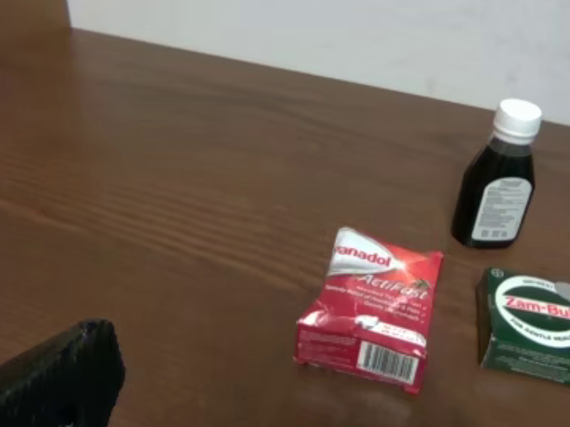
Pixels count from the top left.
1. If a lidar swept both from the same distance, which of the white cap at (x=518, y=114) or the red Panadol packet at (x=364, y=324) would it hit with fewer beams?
The white cap
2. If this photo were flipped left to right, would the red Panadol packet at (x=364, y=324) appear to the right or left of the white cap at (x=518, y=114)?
Right
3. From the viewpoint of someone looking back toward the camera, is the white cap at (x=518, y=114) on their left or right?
Left
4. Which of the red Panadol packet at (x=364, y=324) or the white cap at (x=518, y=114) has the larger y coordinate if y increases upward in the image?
The white cap
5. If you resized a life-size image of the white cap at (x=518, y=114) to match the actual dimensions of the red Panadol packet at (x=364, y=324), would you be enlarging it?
Yes
